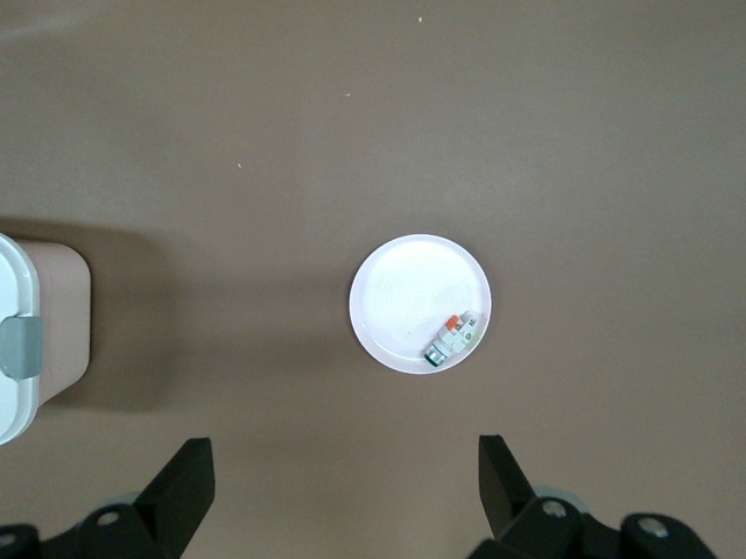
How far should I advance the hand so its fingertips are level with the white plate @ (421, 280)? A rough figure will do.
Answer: approximately 0.44 meters
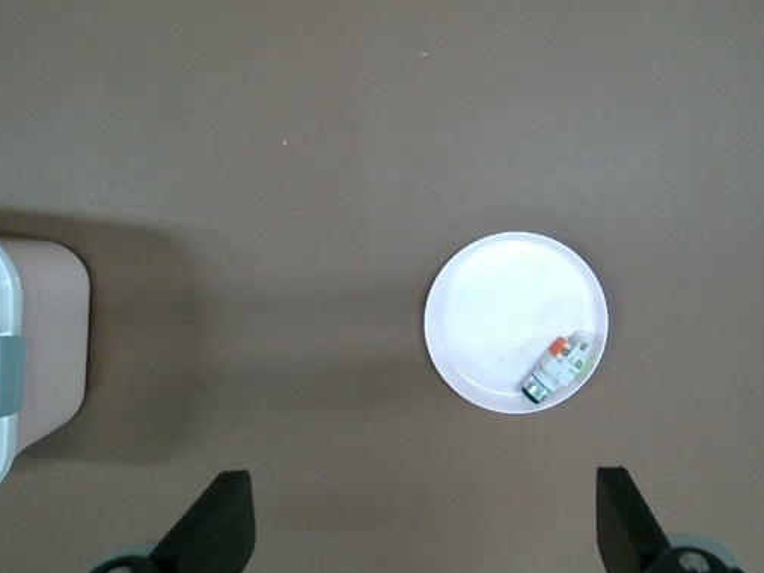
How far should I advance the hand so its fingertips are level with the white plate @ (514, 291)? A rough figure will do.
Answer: approximately 0.44 meters
